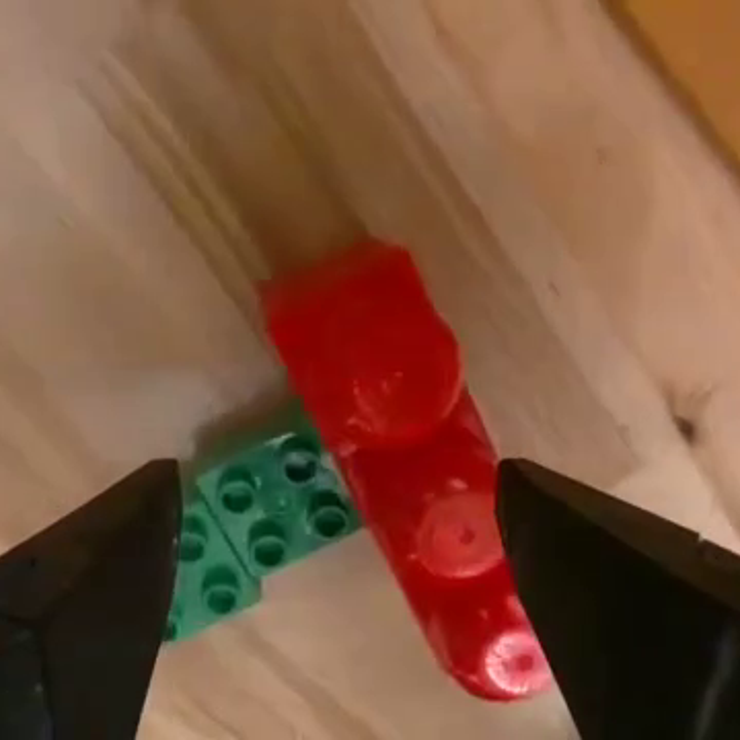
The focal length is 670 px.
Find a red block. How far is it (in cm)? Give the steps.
Pixel: (405, 463)
Opposite edges: (363, 511), (490, 444)
Size in pixels = √((490 − 363)² + (511 − 444)²) = 144 px
Physical size ≈ 2.9 cm
Distance from the camera = focal length × physical size ÷ size in pixels = 670 × 2.9 ÷ 144 = 13.5 cm
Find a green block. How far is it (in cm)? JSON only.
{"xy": [262, 523], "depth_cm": 15.9}
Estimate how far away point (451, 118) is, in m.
0.16
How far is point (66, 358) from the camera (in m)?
0.16
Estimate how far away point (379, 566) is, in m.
0.19
